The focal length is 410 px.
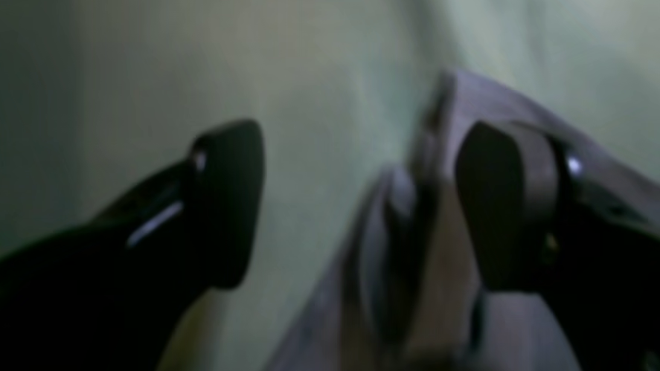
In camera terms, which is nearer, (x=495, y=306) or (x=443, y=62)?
(x=495, y=306)

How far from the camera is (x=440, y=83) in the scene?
18.8 cm

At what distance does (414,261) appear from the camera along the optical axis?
16.9cm

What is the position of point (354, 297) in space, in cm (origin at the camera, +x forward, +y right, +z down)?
(17.0, 1.1, 4.6)

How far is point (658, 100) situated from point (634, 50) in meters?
0.027

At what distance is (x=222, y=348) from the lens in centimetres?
17.1

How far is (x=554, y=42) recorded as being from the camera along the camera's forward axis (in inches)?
7.31

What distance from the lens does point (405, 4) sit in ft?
0.655

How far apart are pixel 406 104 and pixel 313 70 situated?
48 millimetres

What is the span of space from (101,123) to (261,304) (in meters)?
0.117

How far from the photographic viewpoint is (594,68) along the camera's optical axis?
18.0 centimetres

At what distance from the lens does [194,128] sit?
0.646 ft

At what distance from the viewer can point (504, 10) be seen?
193mm

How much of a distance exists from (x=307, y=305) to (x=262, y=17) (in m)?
0.142

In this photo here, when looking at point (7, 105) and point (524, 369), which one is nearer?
point (524, 369)

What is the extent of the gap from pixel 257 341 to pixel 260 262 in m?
0.032

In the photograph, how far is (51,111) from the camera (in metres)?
0.209

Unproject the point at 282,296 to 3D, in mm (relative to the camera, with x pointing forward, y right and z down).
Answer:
(174, -19, 46)

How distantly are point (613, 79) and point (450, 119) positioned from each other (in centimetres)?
8.1

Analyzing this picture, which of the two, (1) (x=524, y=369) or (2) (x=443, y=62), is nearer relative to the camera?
(1) (x=524, y=369)

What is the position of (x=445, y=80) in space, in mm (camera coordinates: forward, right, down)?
(188, 56, -50)
